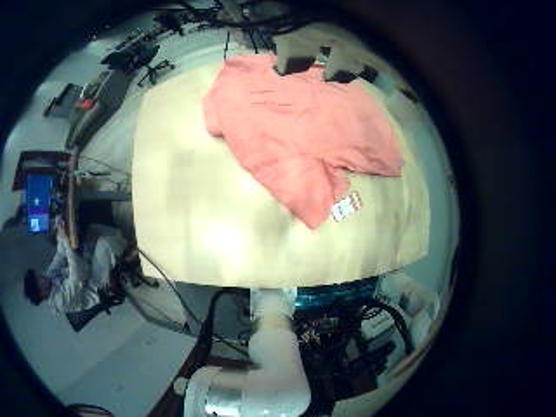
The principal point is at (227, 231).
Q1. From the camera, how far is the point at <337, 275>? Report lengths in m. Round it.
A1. 0.26

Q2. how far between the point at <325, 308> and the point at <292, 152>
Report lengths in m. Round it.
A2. 0.48

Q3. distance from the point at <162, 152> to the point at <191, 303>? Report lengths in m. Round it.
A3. 0.64

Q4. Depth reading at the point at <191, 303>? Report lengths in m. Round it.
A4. 0.58

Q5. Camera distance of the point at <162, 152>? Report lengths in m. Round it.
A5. 0.32

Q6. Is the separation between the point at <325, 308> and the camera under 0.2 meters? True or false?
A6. false

